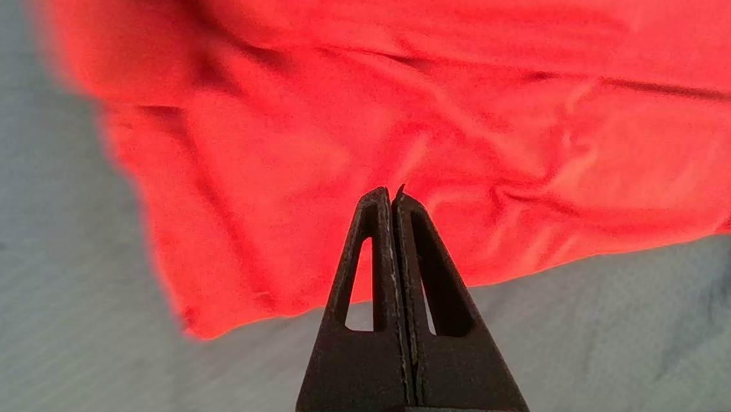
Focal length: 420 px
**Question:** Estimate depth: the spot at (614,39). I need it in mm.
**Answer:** 227 mm.

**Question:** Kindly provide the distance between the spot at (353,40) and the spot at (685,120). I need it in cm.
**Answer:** 19.8 cm.

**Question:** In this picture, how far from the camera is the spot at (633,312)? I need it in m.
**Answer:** 0.284 m.

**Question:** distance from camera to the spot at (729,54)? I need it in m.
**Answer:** 0.242 m.

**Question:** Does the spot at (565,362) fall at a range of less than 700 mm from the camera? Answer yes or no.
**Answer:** Yes.

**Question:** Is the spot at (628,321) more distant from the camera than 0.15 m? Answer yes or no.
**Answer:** Yes.

